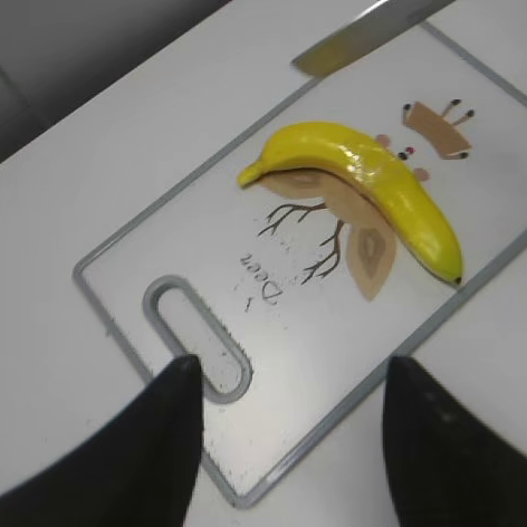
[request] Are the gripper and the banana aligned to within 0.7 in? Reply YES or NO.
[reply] NO.
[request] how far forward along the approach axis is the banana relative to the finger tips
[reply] 11.8 in.
